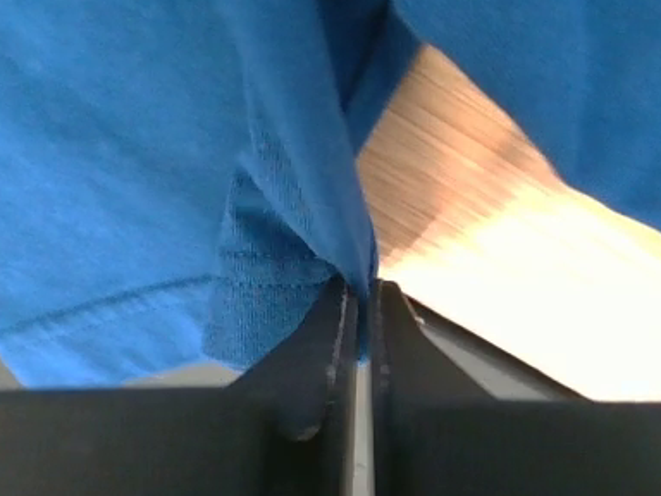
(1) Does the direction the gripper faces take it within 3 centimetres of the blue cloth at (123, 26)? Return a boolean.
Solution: False
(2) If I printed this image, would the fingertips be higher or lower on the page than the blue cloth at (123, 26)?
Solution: Lower
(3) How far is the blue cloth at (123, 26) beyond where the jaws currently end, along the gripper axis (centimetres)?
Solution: Approximately 3.5 centimetres
